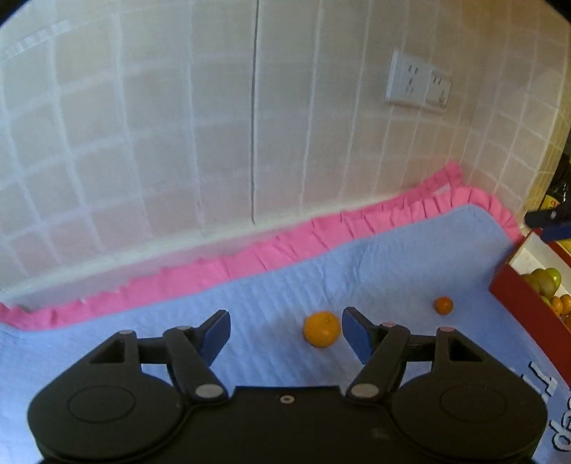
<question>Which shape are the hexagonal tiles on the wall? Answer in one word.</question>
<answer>Rectangular</answer>
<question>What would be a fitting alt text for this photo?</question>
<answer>A black gripper hovers over a cloth with a ruffled edge, where two round fruits lie near a box of more fruit.</answer>
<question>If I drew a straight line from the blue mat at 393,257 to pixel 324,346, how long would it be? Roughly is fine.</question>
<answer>20 centimetres</answer>
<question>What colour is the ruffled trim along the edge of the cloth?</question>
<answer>Bright pink</answer>
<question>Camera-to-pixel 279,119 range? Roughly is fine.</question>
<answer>30 centimetres</answer>
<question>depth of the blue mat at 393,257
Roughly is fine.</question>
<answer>39 centimetres</answer>
